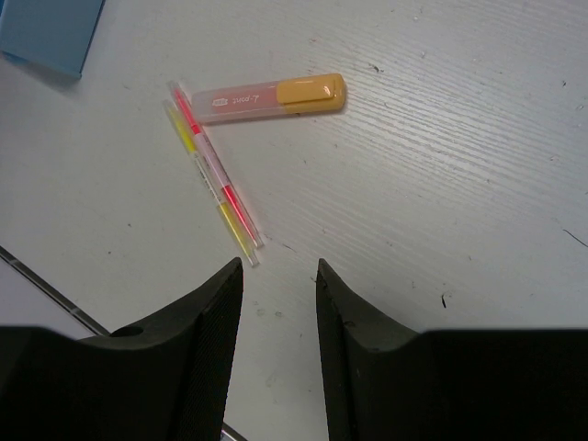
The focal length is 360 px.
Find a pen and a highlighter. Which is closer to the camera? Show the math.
Pen: pixel (176, 118), depth ≈ 29.2 cm
Highlighter: pixel (309, 94), depth ≈ 24.2 cm
Depths: 24.2 < 29.2
Answer: highlighter
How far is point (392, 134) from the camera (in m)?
0.24
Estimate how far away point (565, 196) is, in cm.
20.7
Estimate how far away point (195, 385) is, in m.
0.08
